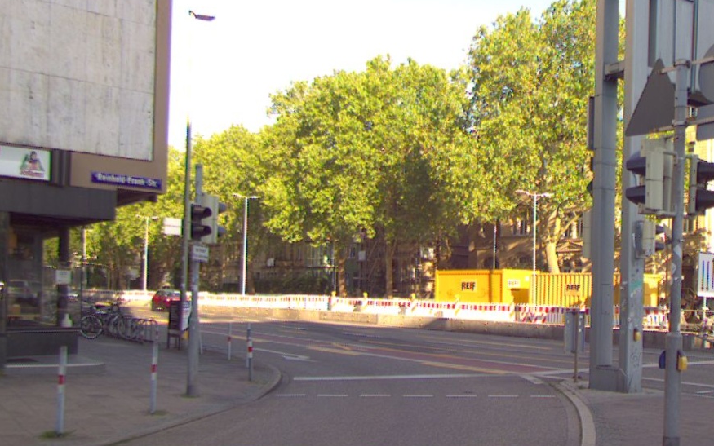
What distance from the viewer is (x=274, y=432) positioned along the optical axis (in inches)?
366

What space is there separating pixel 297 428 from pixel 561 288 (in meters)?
29.0

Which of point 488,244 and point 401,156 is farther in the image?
point 488,244

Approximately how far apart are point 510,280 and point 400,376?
25803 mm

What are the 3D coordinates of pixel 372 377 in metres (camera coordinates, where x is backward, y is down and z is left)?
(-15.28, 2.83, -0.32)

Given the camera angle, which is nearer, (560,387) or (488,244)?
(560,387)

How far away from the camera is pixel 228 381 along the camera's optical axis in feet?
46.6

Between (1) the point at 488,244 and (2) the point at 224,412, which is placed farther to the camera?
(1) the point at 488,244

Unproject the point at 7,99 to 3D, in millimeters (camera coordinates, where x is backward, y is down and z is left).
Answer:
(-14063, -1848, 5475)

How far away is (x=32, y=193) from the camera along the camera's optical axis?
14152 mm

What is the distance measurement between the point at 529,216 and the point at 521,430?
6065 centimetres

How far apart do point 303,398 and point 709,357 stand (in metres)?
11.7

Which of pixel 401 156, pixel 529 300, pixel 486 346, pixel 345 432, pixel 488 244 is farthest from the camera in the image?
pixel 488 244

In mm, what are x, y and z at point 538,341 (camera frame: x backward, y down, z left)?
(-25757, 3689, -5928)

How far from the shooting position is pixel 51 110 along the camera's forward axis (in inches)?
566

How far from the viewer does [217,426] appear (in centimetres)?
981

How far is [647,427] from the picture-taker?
903cm

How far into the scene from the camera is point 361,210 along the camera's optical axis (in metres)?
66.4

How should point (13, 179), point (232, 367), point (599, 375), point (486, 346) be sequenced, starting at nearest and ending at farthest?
point (599, 375), point (13, 179), point (232, 367), point (486, 346)

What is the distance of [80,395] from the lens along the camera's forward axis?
1194 cm

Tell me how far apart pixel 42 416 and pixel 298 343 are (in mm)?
14734

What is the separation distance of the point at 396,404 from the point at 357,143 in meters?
55.0

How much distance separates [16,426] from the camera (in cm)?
961
